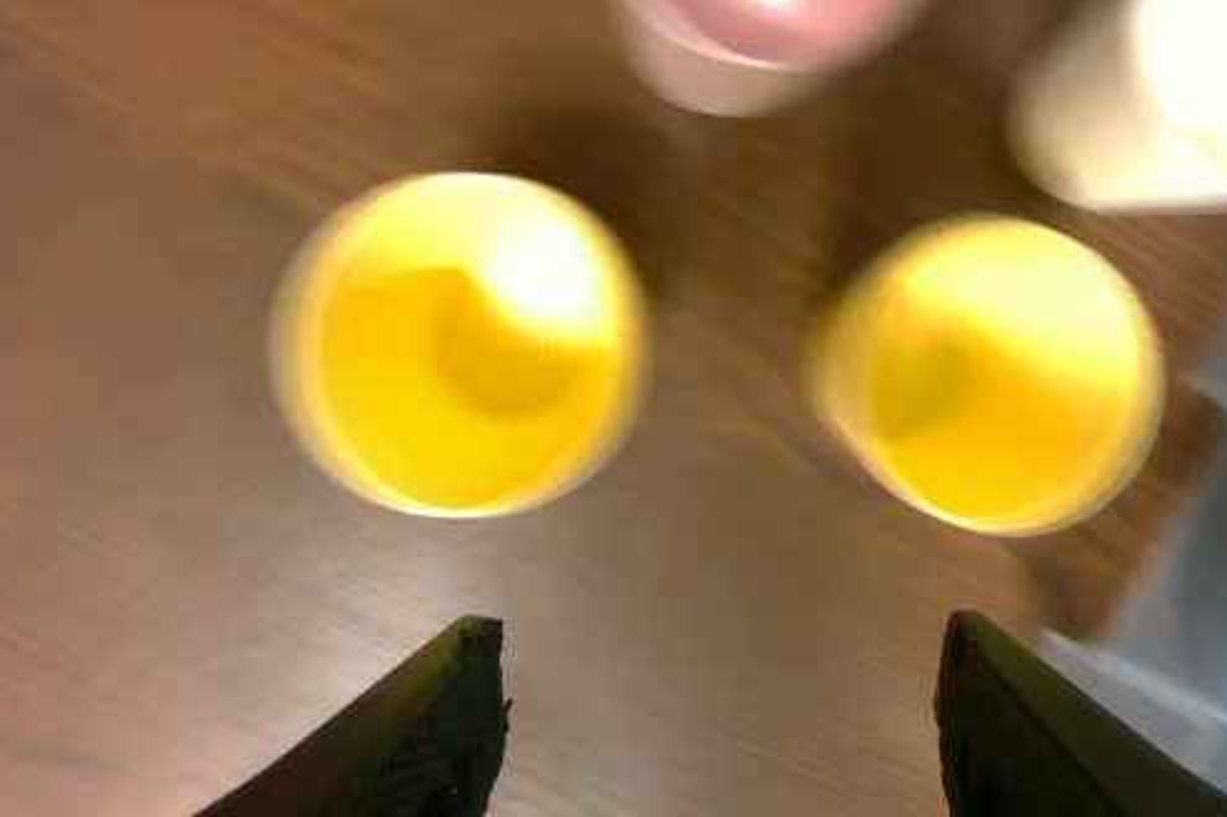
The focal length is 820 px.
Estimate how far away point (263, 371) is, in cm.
25.8
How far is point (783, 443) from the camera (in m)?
0.279
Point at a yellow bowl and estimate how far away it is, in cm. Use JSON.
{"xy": [456, 331], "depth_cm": 26.1}
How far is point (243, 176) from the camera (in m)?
0.255
